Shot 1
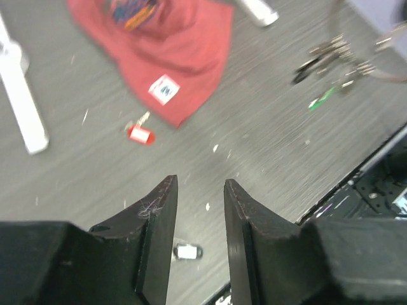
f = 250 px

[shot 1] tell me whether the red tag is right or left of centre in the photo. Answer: left
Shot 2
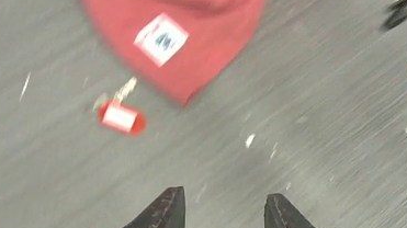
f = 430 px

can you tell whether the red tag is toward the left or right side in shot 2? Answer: left
